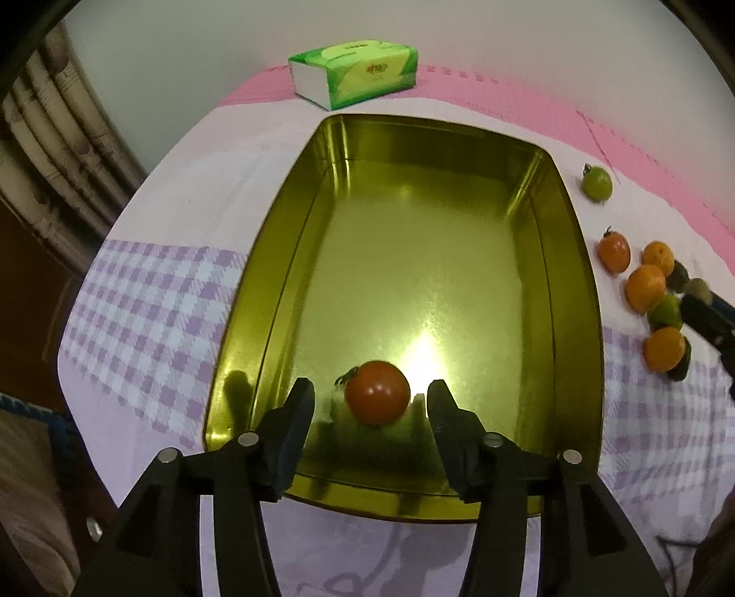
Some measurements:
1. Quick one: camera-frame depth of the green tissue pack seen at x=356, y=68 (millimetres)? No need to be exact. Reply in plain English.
Looking through the camera, the green tissue pack seen at x=356, y=68 is about 217 millimeters away.
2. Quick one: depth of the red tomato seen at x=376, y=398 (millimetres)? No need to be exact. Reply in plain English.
Looking through the camera, the red tomato seen at x=376, y=398 is about 121 millimeters away.
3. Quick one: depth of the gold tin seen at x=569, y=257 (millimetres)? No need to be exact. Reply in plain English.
Looking through the camera, the gold tin seen at x=569, y=257 is about 136 millimeters away.
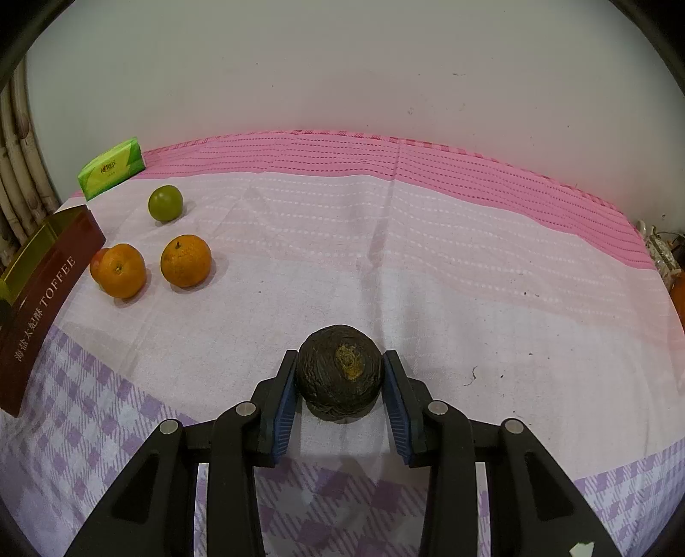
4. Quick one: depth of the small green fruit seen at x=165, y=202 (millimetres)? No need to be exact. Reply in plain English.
Looking through the camera, the small green fruit seen at x=165, y=202 is about 194 millimeters away.
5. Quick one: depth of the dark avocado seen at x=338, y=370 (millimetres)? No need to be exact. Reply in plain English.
Looking through the camera, the dark avocado seen at x=338, y=370 is about 97 millimeters away.
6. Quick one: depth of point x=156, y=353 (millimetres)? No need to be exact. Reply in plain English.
Looking through the camera, point x=156, y=353 is about 125 millimeters away.
